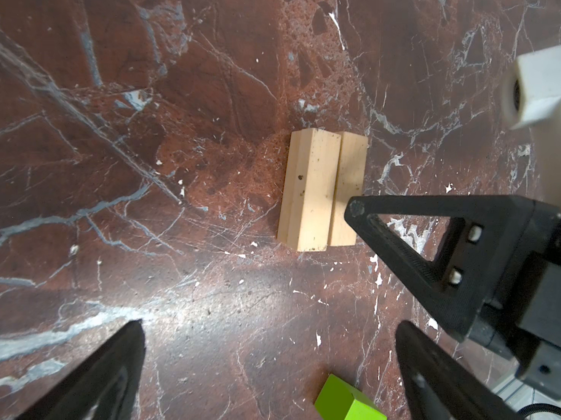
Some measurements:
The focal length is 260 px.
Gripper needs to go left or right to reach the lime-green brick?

right

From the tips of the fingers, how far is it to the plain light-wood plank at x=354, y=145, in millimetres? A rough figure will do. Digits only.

132

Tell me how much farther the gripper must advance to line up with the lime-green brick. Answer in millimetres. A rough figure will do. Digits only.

56

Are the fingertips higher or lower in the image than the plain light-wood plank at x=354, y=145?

lower

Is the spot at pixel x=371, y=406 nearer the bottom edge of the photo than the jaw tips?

yes

